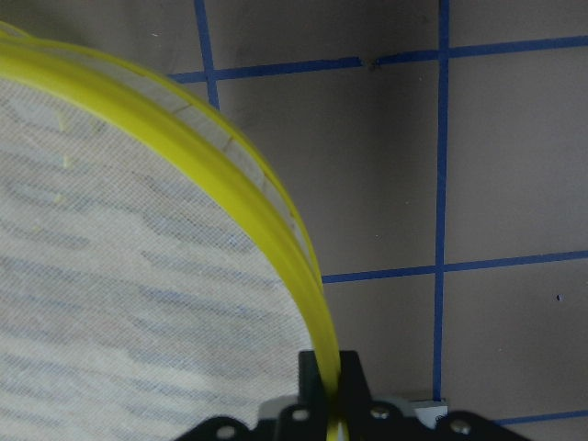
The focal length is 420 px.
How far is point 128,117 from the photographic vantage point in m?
0.103

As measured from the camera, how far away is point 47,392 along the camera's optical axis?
0.174 m

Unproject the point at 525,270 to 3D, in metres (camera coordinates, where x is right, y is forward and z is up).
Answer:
(0.270, 0.505, -0.063)

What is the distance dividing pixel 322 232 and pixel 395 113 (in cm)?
15.2

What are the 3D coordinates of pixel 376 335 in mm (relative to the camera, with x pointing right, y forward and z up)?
(95, 528, -147)

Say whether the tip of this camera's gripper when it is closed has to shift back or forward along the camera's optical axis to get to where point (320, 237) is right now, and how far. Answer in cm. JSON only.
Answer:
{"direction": "forward", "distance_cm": 32.5}

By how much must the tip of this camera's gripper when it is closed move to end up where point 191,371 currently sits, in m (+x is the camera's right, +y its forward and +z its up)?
(-0.055, 0.014, -0.003)

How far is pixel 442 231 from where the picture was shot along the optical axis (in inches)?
19.16

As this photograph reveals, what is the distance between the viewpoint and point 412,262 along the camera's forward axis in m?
0.498

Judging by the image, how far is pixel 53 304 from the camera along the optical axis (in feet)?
0.537

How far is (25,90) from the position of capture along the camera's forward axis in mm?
134

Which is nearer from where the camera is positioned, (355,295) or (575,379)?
(355,295)

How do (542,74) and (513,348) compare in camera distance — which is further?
(513,348)

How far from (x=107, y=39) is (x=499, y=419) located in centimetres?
66.4

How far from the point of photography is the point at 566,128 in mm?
453

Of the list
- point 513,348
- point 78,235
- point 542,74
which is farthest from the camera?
point 513,348

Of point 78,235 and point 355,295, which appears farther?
point 355,295

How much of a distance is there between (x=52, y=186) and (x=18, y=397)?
9.4 centimetres

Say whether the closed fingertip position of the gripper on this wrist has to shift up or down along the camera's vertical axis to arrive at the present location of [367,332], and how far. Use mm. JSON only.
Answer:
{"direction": "down", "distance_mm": 82}

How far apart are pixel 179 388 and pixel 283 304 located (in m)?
0.061

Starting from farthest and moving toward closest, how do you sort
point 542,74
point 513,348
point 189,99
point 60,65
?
1. point 513,348
2. point 542,74
3. point 189,99
4. point 60,65

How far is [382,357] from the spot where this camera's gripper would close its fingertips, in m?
0.408

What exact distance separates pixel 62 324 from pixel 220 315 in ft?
0.205

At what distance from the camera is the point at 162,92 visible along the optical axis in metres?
0.124

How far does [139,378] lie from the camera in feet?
0.573

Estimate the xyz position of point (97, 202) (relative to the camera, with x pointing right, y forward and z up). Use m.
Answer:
(-0.071, 0.150, 0.005)

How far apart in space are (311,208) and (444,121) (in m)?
0.168
